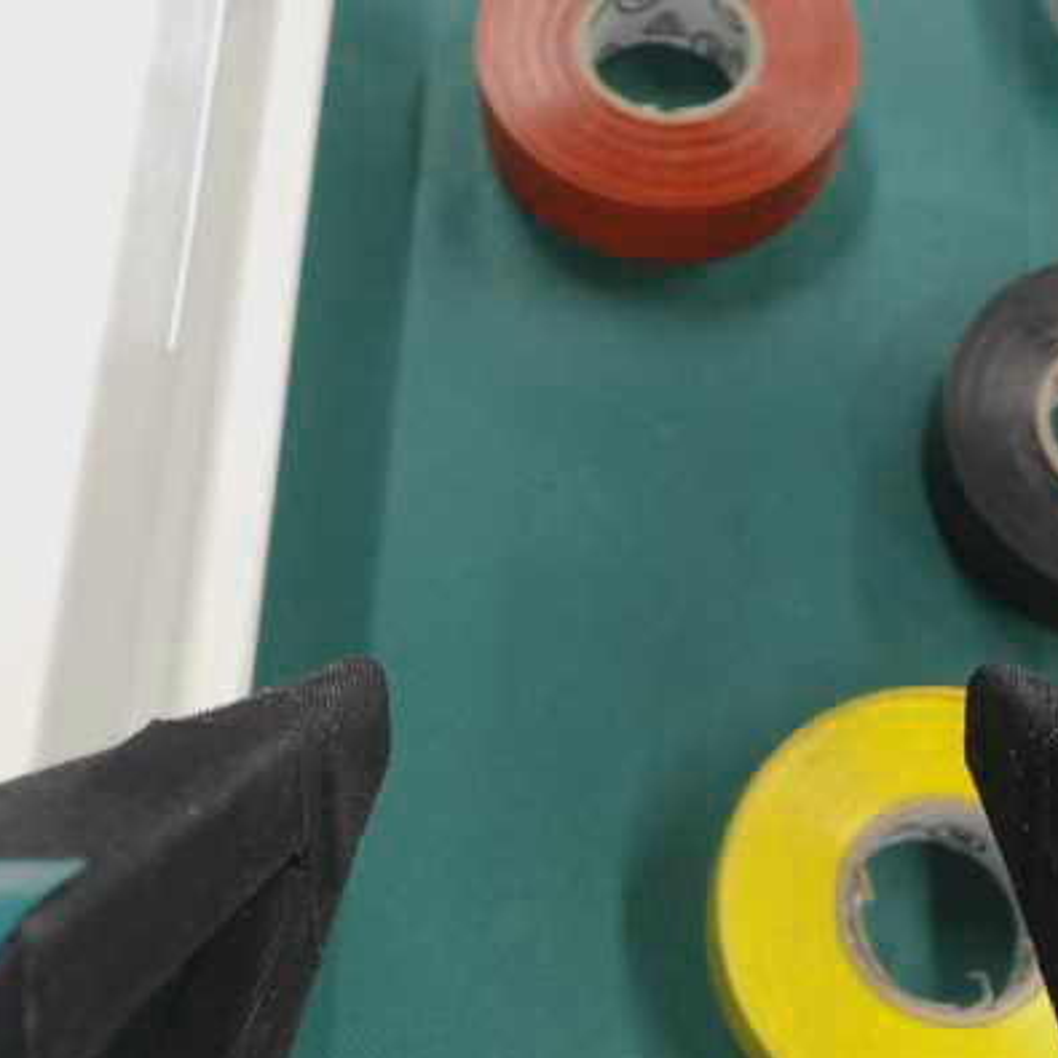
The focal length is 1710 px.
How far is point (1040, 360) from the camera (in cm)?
30.8
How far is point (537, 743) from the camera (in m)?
0.29
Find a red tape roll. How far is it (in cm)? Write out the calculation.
Position in the image: (692, 186)
Endpoints: (488, 131), (845, 131)
Size in pixels = 845 − 488 = 357 px
Physical size ≈ 6.7 cm
Depth = focal length × physical size / size in pixels = 1710 × 6.7 / 357 = 32.1 cm
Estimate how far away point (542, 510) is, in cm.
30.8
